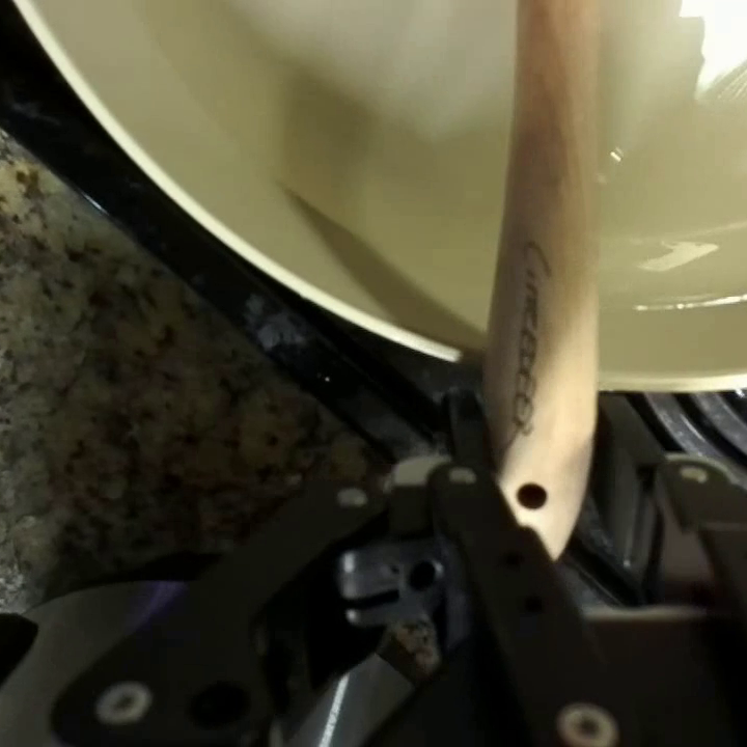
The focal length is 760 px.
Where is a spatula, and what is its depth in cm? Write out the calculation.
Pixel: (544, 312)
Edges: (495, 276), (597, 280)
Size in pixels = sqrt((597 - 495)^2 + (280 - 276)^2) = 102 px
True size: about 2.0 cm
Depth = focal length * true size / size in pixels = 760 * 2.0 / 102 = 14.9 cm
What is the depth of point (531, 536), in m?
0.105
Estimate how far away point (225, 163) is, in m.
0.175
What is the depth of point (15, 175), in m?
0.291
